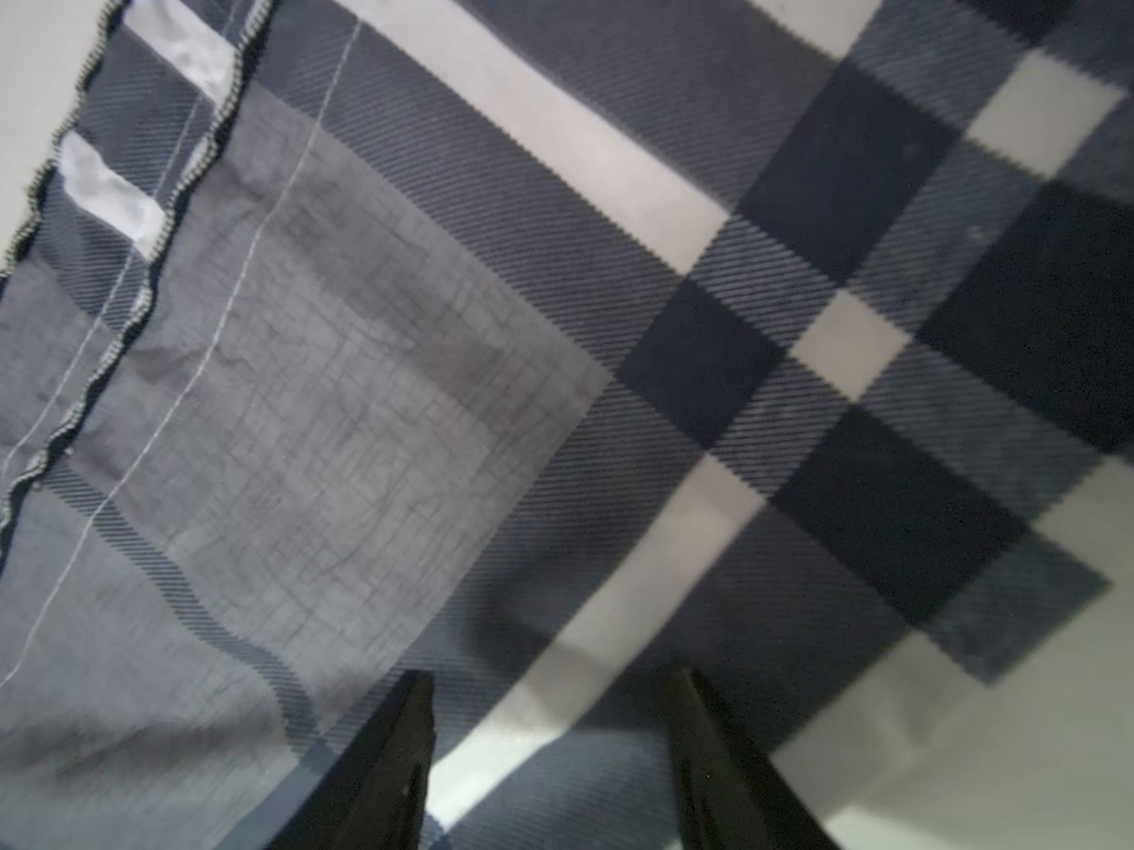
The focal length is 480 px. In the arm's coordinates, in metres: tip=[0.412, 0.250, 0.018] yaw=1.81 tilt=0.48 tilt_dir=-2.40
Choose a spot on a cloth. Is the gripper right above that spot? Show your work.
Cloth: pixel (541, 349)
Spot straight below the gripper: (548, 681)
Error right in the image ≈ -0.002 m
Error up in the image ≈ 0.064 m
Image right, in the arm's axes = (cos(yaw), sin(yaw)) = (cos(1.81), sin(1.81)) = (-0.237, 0.972)
Image up, in the arm's axes = (-sin(yaw), cos(yaw)) = (-0.972, -0.237)
Move = error right * image right + error up * image up = -0.002 * (-0.237, 0.972) + 0.064 * (-0.972, -0.237) = (-0.062, -0.017) m
Goal = tip + move = (0.412, 0.250) + (-0.062, -0.017) = (0.350, 0.233) m
Length of the move = sqrt((-0.062)^2 + (-0.017)^2) = 0.064 m
Lined up (within 0.02 m)? 0.064 >= 0.02, so no
